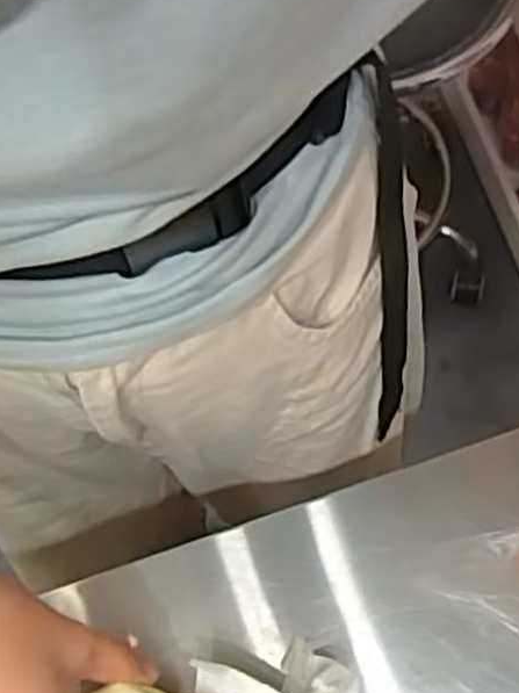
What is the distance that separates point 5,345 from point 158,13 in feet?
0.637

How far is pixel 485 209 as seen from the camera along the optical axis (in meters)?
1.481

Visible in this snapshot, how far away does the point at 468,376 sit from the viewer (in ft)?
4.665

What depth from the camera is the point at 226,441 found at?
0.511 meters

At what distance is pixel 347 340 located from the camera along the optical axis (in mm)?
472

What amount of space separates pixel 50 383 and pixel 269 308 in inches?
4.08

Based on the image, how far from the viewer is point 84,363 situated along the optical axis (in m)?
0.394

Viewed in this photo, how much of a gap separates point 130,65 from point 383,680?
32.8 cm

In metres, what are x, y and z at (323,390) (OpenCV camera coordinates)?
(0.036, 0.026, 0.494)

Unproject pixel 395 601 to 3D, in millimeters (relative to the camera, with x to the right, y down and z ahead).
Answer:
(72, 137, 454)

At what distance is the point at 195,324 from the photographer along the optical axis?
0.400 meters

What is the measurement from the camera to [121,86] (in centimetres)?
24.8

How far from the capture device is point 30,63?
244 mm

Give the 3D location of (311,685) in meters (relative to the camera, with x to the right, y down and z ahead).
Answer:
(0.025, 0.165, 0.412)

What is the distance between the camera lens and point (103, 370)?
1.312 ft
